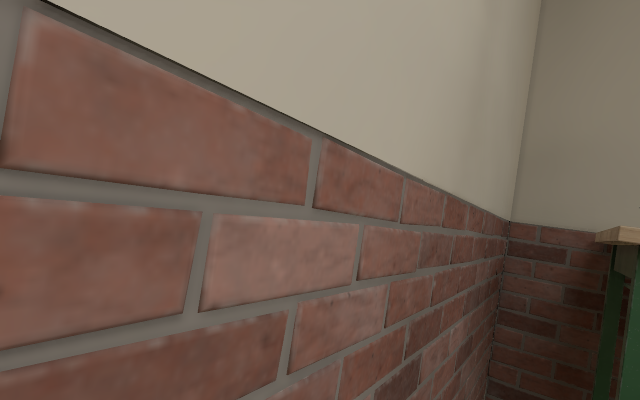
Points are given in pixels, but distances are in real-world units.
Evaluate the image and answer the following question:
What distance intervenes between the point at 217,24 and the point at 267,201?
12.5cm

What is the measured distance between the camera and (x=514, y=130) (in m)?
1.40

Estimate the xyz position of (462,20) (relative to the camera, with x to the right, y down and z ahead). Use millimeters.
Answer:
(248, -312, 658)

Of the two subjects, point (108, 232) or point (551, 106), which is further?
point (551, 106)

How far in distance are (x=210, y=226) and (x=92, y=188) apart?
3.04 inches

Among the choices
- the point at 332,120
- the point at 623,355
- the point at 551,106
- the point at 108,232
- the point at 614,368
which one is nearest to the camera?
the point at 108,232

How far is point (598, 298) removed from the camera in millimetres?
1443

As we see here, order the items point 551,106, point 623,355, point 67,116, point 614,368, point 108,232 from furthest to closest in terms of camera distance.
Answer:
1. point 551,106
2. point 614,368
3. point 623,355
4. point 108,232
5. point 67,116

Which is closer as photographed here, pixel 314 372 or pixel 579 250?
pixel 314 372

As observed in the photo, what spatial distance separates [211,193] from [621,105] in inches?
69.84

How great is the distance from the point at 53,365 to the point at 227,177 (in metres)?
0.13

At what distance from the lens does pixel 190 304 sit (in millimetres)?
238

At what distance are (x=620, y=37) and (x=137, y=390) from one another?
6.412 ft

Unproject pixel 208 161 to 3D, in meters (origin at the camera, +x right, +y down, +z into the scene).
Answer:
(-0.069, -0.024, 0.233)

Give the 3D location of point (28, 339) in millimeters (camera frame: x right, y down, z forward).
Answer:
(-125, 60, 162)

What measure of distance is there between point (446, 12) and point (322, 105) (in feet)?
1.24

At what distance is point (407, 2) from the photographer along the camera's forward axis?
17.83 inches

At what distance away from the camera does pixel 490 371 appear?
161.2 centimetres

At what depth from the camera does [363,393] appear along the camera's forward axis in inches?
19.34

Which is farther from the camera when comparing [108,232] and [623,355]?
[623,355]

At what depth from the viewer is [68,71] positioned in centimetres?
16.4

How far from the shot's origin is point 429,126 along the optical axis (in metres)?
0.58

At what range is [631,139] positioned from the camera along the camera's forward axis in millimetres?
1436
